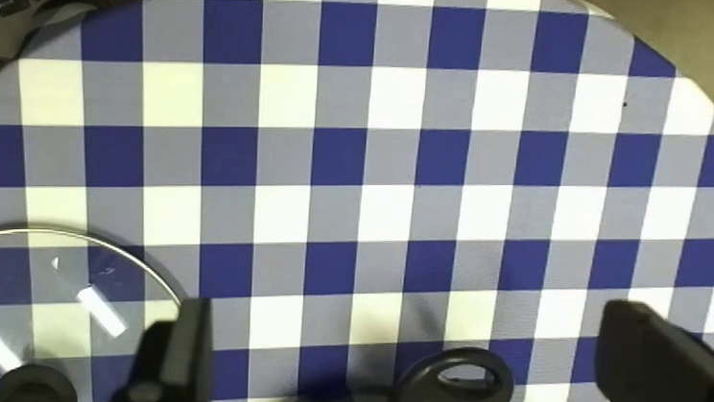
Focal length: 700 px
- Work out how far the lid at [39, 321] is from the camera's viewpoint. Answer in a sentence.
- Relative to the camera, the lid at [39, 321] sits at a depth of 49.0cm.
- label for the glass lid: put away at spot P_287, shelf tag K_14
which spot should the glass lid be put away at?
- the glass lid should go to spot P_287.
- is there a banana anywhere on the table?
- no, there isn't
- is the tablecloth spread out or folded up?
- it's spread out over the table.
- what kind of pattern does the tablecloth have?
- blue and white checks
